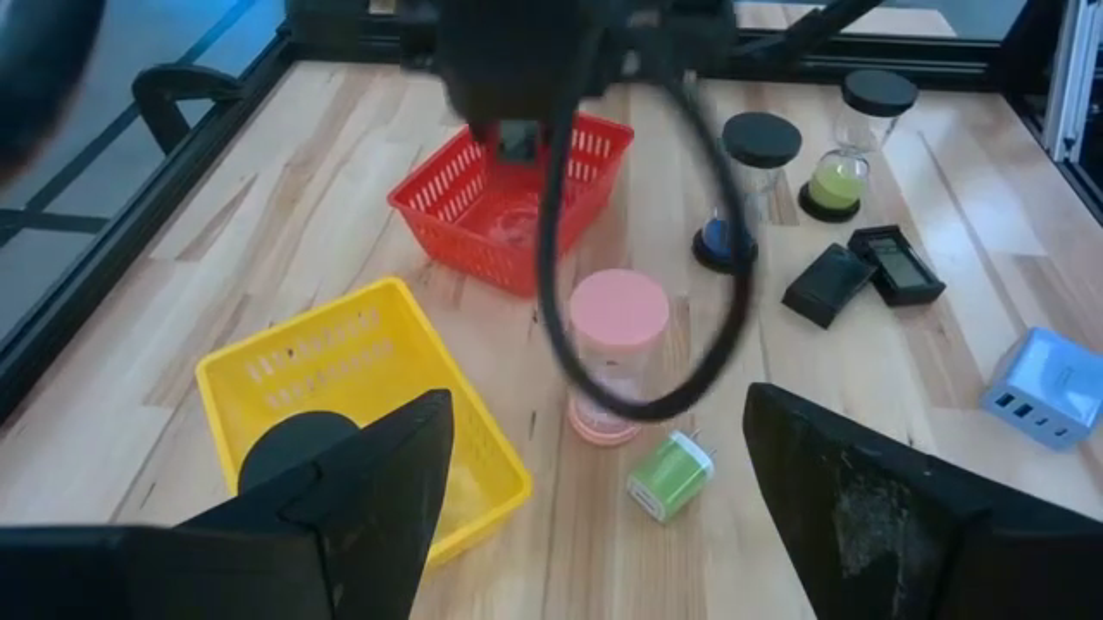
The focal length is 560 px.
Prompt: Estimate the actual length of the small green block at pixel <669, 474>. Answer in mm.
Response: approx. 41mm

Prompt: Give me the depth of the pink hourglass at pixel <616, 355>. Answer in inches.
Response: approx. 9.7in

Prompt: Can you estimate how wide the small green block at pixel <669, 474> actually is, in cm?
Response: approx. 2.9cm

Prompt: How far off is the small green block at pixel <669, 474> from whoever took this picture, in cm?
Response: approx. 27.5cm

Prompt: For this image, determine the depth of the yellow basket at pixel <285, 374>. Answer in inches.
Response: approx. 12.2in

